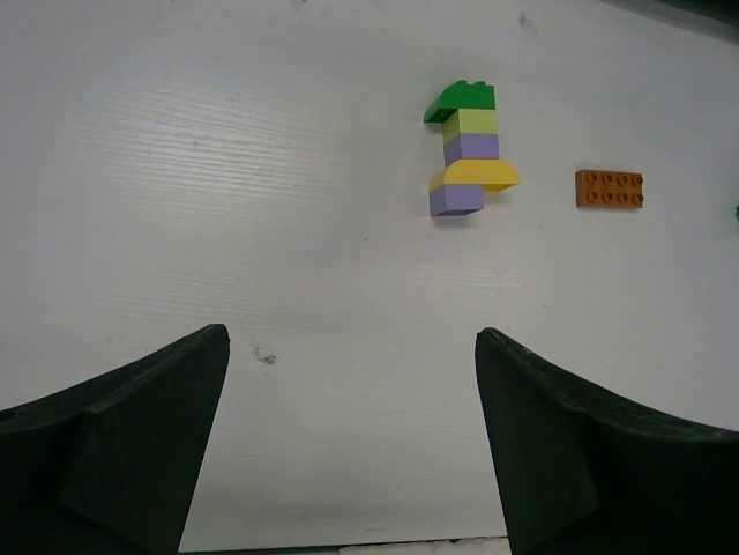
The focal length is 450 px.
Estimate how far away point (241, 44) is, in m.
0.328
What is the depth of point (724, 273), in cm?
42.9
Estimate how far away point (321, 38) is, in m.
0.342
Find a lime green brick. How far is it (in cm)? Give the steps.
Pixel: (465, 120)
Endpoints: (442, 128), (496, 117)
Size in pixels = sqrt((496 - 442)^2 + (128 - 117)^2) = 55 px
Actual size: about 4.2 cm
Depth = focal length * actual size / size in pixels = 450 * 4.2 / 55 = 34.4 cm
